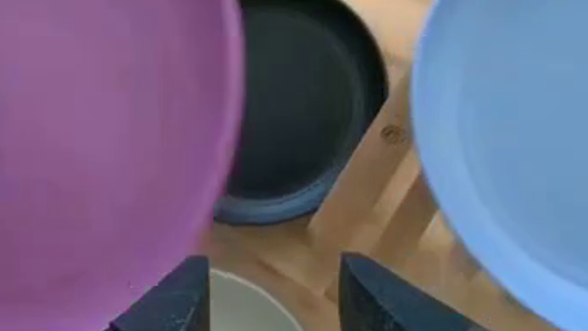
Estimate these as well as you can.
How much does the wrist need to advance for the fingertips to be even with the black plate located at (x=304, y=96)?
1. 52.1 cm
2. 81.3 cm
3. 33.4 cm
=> 3
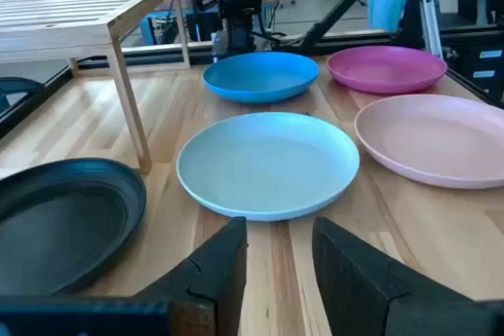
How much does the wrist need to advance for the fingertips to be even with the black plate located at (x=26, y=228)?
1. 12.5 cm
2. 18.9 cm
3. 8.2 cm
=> 2
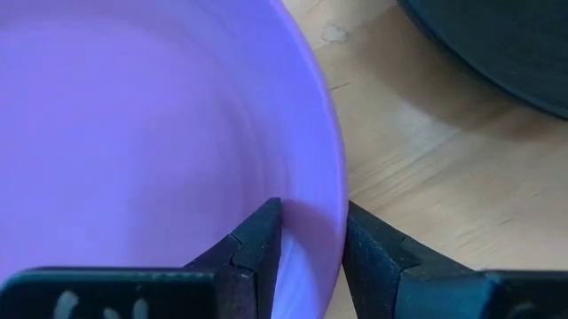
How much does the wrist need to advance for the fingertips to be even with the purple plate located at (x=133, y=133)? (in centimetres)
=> 0.9 cm
